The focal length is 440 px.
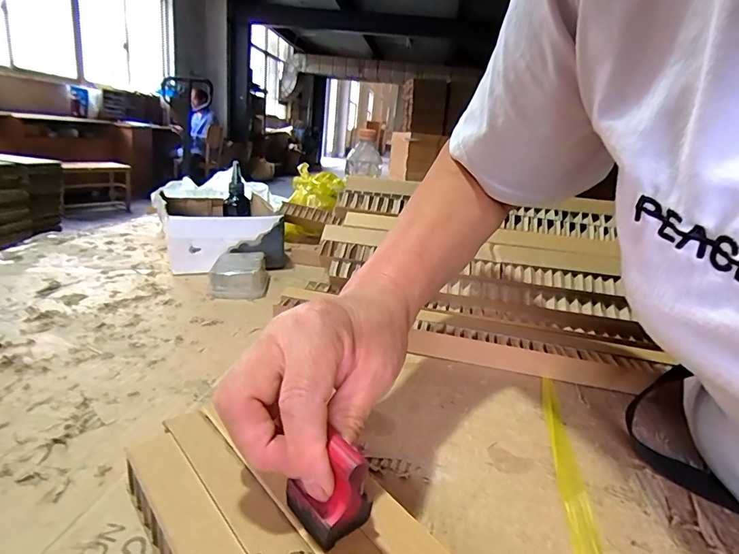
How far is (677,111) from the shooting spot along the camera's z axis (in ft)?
0.649

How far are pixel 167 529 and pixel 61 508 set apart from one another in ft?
0.259

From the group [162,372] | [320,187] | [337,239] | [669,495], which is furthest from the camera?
[320,187]

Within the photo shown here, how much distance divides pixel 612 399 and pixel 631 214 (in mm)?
251

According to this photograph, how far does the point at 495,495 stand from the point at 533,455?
0.190ft

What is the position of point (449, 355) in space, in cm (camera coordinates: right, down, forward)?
(7.9, 7.8, 44.0)

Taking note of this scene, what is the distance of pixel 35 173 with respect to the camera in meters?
1.472

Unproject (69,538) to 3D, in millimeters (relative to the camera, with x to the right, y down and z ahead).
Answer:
(-151, 132, 224)

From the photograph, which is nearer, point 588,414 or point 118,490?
point 118,490

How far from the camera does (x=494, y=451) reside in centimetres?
32.2

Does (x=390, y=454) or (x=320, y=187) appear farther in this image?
(x=320, y=187)

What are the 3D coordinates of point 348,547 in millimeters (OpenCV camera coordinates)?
(-10, 126, 206)

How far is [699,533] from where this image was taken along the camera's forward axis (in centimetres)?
27.0

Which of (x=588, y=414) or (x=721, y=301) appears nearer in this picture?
(x=721, y=301)

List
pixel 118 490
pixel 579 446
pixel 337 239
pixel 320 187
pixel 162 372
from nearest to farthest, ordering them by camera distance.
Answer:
pixel 118 490 → pixel 579 446 → pixel 162 372 → pixel 337 239 → pixel 320 187

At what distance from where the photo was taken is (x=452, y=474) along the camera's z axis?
0.295m

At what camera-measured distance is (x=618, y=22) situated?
21.2 centimetres

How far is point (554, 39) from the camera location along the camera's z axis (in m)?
0.254

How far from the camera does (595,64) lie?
0.764 ft

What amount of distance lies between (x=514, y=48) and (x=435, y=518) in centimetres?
29.6

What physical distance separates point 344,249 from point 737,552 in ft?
1.361

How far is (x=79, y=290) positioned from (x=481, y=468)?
47.9 cm

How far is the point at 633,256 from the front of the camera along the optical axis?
0.236m
